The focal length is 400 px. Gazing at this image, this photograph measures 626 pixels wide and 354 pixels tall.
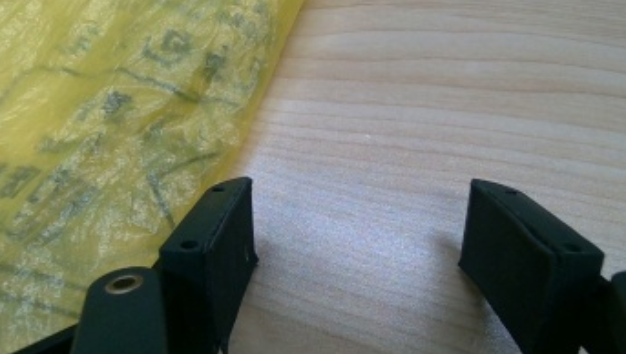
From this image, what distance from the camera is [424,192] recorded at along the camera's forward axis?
11.8 centimetres

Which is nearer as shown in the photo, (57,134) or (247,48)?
(57,134)

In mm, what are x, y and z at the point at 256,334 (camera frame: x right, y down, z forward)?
(-14, 39, 99)

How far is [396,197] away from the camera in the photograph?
0.386ft

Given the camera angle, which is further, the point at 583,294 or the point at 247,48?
the point at 247,48

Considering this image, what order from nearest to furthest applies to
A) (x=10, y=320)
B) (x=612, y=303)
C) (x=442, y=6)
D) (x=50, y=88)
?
1. (x=612, y=303)
2. (x=10, y=320)
3. (x=50, y=88)
4. (x=442, y=6)

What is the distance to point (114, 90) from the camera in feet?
0.358

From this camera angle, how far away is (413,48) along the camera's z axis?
5.93 inches

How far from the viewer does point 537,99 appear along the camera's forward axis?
136 millimetres

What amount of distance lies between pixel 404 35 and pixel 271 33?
5.3 cm

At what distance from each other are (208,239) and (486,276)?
0.056 meters

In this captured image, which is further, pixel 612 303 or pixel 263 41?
pixel 263 41

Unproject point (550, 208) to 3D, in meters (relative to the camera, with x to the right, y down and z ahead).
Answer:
(0.070, 0.009, 0.115)

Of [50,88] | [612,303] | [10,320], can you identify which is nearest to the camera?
[612,303]

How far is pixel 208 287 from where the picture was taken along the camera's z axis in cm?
6.6

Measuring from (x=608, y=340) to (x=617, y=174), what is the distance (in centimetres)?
8.2

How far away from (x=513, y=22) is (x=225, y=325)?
0.157 meters

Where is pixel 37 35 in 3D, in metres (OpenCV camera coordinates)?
(-0.093, -0.048, 0.136)

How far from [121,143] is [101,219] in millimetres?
20

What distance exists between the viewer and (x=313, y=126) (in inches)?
5.21

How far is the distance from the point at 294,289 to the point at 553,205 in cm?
8.0

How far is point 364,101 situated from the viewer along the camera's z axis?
0.138m

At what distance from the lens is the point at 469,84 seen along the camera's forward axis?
14.0 centimetres
